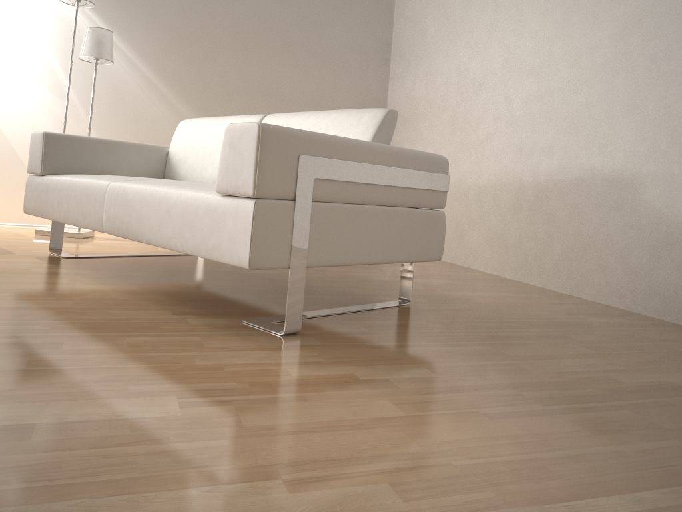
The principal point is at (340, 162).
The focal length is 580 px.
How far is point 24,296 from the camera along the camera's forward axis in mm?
1846

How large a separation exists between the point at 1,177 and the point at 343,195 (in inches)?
127

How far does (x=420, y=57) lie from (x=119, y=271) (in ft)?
9.46

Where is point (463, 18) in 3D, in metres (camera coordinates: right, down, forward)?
(0.84, -0.99, 4.00)

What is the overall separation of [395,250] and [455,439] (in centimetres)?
95

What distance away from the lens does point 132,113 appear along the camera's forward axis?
4.30 m

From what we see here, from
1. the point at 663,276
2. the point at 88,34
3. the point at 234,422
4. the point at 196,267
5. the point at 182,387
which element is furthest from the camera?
the point at 88,34

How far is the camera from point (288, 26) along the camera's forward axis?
473 centimetres

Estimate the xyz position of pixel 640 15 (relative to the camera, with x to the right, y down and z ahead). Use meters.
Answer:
(1.33, -0.66, 2.60)

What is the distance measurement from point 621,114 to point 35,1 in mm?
3813

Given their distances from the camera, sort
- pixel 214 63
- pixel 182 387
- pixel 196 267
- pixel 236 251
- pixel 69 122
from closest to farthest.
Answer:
pixel 182 387 < pixel 236 251 < pixel 196 267 < pixel 69 122 < pixel 214 63

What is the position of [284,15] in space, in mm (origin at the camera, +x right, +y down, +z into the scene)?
(-461, -1188, 4722)

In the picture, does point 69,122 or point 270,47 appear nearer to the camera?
point 69,122

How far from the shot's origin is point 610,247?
2.64 meters

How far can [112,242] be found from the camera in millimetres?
3483

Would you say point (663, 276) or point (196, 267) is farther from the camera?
point (196, 267)

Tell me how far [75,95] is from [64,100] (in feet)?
0.26

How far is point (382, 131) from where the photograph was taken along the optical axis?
214 cm

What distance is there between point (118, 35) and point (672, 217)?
146 inches

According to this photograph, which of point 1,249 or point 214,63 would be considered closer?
point 1,249

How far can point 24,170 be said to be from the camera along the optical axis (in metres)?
4.04

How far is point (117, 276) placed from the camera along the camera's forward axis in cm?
234

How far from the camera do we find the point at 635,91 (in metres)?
2.59
